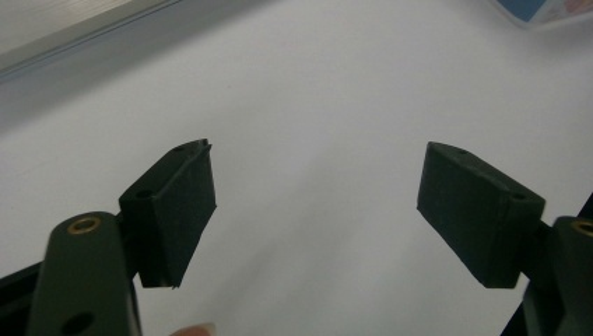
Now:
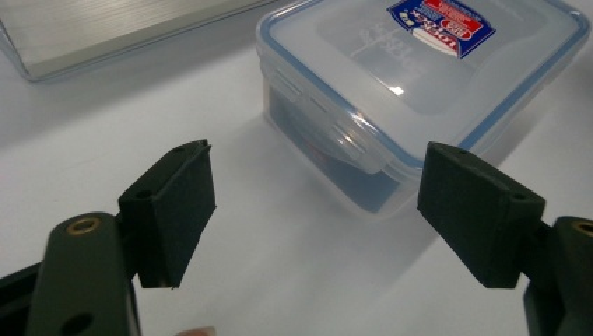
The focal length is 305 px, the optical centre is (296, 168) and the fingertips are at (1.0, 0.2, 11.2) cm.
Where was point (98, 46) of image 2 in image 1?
[48, 39]
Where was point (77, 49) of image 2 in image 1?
[23, 44]
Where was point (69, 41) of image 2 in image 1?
[13, 36]
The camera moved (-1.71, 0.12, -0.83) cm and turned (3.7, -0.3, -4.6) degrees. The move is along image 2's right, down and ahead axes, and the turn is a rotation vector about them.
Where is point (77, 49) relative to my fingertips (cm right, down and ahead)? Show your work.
Match in image 1: (23, 44)
Lens distortion: small
With the camera's turn undone = (23, 44) rotated by (-3.7, 0.3, 4.6) degrees = (43, 46)
Disparity in x = 43 - 77 = -34 px
Pixels from centre = 43 - 296 = -253 px
Depth = (focal length × move right - pixels from centre × move ahead) / disparity = (305 × (-1.71) - (-253) × (-0.83)) / (-34) = (-521.55 - 209.99) / (-34) = -731.54 / (-34) = 21.5 cm
Right of the camera ≈ -15.7 cm
Down from the camera ≈ -8.5 cm
From the fingertips = (right, down, depth) - fingertips = (-15.7, -8.5, 21.5) - (1.0, 0.2, 11.2) = (-16.7, -8.7, 10.3) cm
Would closing now pinch that exact spot? no
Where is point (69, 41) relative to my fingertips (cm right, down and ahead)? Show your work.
Match in image 1: (13, 36)
Lens distortion: small
With the camera's turn undone = (13, 36) rotated by (-3.7, 0.3, 4.6) degrees = (34, 38)
Disparity in x = 34 - 69 = -35 px
Pixels from centre = 34 - 296 = -262 px
Depth = (focal length × move right - pixels from centre × move ahead) / disparity = (305 × (-1.71) - (-262) × (-0.83)) / (-35) = (-521.55 - 217.46) / (-35) = -739.01 / (-35) = 21.1 cm
Right of the camera ≈ -15.9 cm
Down from the camera ≈ -8.9 cm
From the fingertips = (right, down, depth) - fingertips = (-15.9, -8.9, 21.1) - (1.0, 0.2, 11.2) = (-16.9, -9.1, 9.9) cm
Would closing now pinch that exact spot? no
